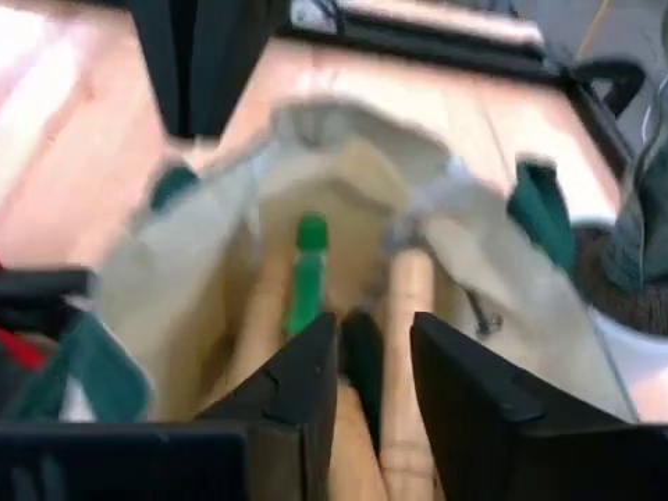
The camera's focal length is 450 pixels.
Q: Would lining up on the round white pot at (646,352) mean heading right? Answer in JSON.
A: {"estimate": true}
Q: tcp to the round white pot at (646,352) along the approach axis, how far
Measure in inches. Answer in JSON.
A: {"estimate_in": 3.6}
